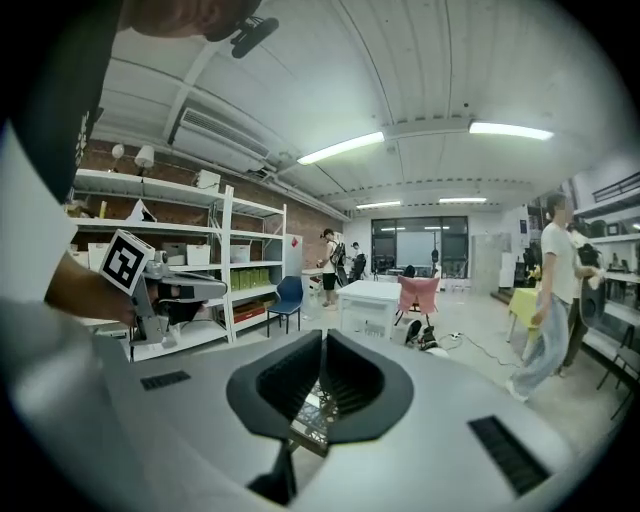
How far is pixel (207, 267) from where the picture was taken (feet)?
From the viewpoint of this photo, pixel (207, 267) is 4.6 ft away.
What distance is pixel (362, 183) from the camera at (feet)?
The z-distance from the camera to pixel (362, 183) is 10.9 ft.
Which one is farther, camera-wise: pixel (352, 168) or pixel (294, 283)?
Checking pixel (352, 168) against pixel (294, 283), the farther from the camera turns out to be pixel (352, 168).
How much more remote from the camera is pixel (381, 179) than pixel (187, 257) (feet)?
In this image, pixel (381, 179) is behind pixel (187, 257) by roughly 5.9 ft.
